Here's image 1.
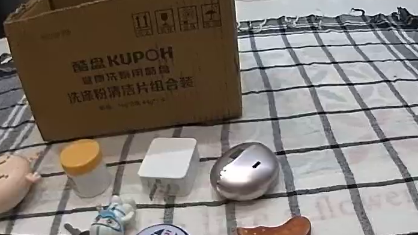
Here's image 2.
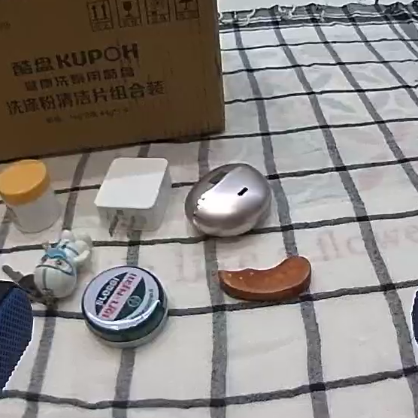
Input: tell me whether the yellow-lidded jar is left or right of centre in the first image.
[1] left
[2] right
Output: 1
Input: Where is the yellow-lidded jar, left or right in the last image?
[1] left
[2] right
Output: 1
